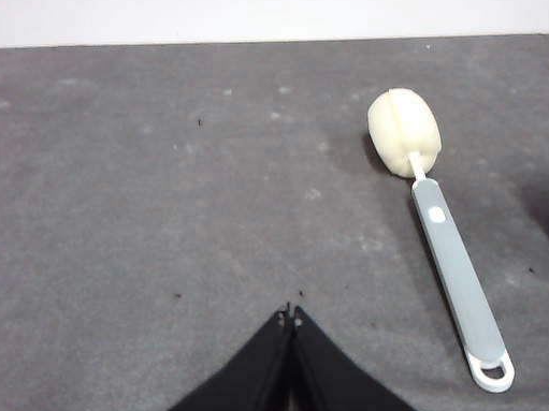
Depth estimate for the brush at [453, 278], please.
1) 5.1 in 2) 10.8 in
2
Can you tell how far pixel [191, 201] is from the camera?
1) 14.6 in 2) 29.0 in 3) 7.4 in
1
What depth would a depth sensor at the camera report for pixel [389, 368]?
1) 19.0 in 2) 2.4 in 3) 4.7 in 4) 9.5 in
4
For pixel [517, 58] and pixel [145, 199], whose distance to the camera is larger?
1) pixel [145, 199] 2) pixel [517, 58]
2
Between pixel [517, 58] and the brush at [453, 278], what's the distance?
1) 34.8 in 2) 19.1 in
2
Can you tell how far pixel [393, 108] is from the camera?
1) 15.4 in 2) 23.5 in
1
